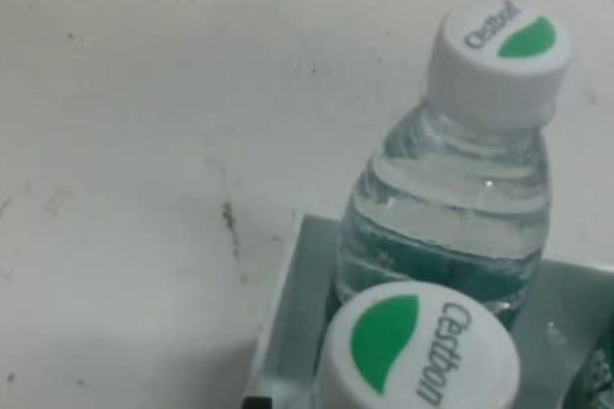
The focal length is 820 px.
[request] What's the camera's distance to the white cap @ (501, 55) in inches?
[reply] That's 7.6 in.
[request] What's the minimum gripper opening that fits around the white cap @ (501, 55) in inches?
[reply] That'd be about 1.2 in.
